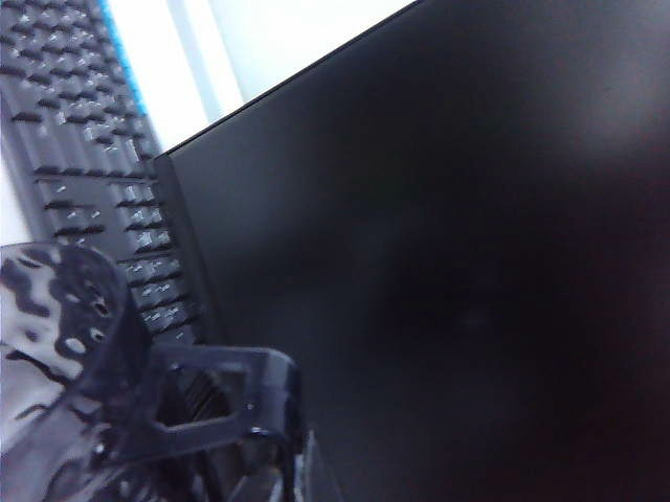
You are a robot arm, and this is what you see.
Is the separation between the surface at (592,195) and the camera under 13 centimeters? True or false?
False.
